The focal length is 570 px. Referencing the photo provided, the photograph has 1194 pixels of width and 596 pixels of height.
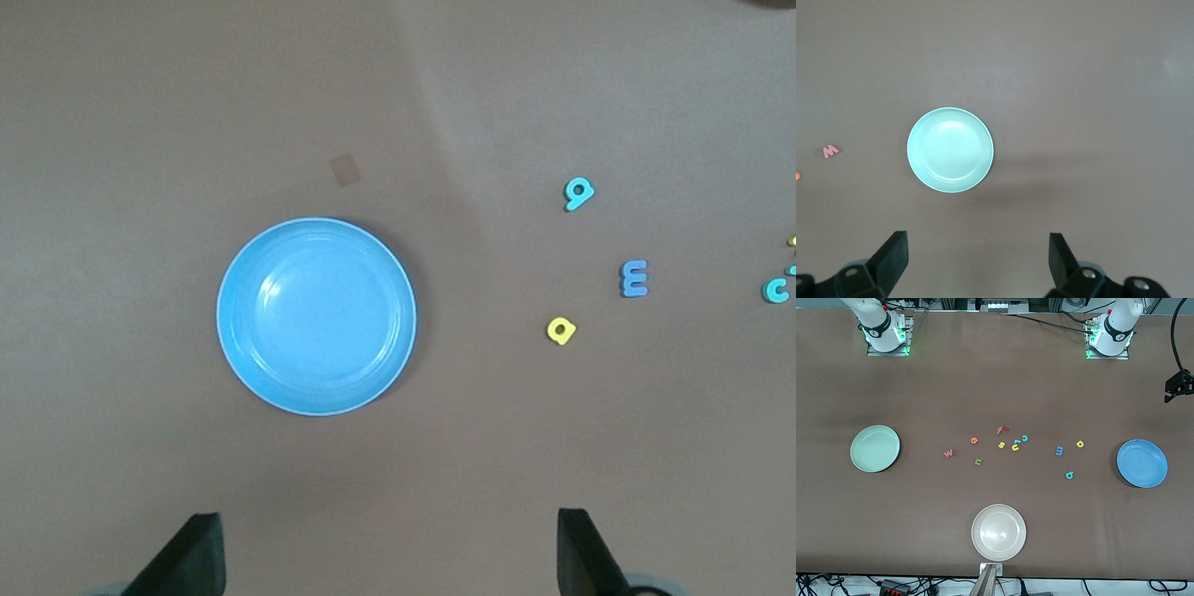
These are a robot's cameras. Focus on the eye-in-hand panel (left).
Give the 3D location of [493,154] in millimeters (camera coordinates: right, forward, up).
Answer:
(96, 565, 144)

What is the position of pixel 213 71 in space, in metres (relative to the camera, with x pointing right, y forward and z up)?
(-0.182, 0.572, 0.225)

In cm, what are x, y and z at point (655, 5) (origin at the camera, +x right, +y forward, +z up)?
(25.4, 54.4, 29.0)

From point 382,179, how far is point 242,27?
7.96 inches

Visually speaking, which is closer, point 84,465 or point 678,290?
point 678,290

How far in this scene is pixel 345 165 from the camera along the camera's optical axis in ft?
1.883

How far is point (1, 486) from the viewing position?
62.1 centimetres

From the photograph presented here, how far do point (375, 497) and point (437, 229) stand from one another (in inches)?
11.53

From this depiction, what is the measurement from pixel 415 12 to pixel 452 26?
0.038 meters

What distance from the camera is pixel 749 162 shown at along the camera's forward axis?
1.811 feet

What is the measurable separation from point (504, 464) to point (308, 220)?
0.325 m

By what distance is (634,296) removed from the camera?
1.868 ft

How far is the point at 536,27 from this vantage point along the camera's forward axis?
55.2 centimetres

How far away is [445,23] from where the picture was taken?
21.92 inches

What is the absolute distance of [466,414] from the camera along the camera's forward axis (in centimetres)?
58.9

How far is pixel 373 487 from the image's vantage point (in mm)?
600

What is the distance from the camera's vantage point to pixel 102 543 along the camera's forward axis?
620 mm

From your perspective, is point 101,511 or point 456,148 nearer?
point 456,148

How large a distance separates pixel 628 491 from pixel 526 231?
298 mm

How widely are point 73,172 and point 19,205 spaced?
0.066 metres
